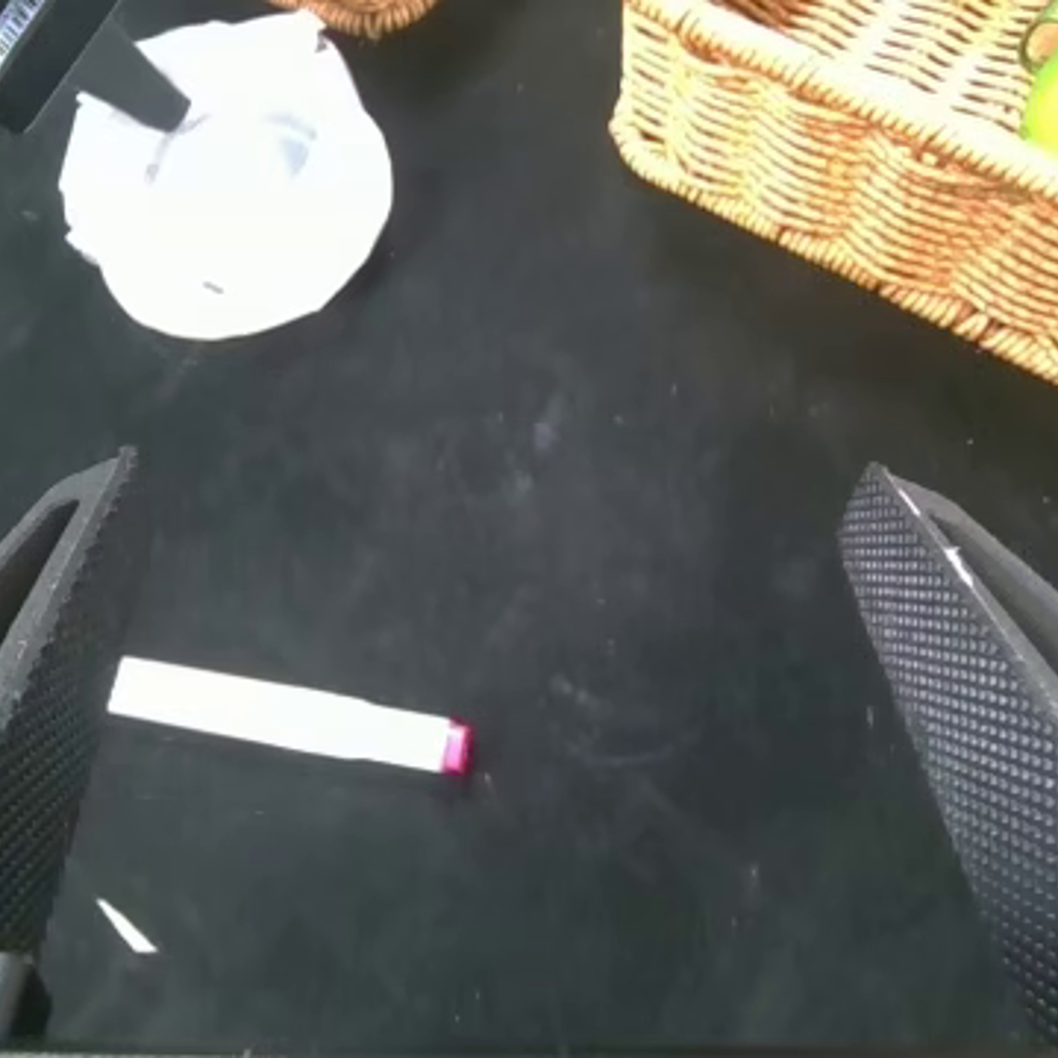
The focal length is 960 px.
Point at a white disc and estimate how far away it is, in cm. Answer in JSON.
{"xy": [227, 186], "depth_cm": 30.0}
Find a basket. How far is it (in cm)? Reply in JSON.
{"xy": [903, 236], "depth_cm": 24.7}
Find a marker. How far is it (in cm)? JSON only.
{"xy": [280, 715], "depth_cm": 25.9}
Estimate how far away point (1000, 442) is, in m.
0.253
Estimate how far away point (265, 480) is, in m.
0.292
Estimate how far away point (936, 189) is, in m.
0.227
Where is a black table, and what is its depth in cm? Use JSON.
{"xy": [668, 530], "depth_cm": 26.3}
